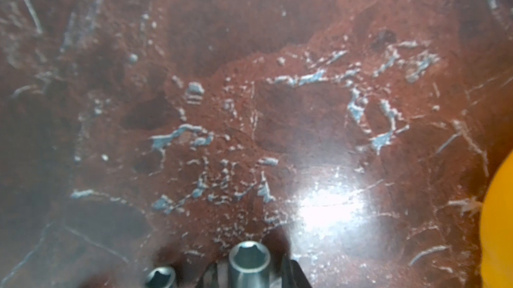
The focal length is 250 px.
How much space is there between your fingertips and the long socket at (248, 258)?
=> About 0.4 inches
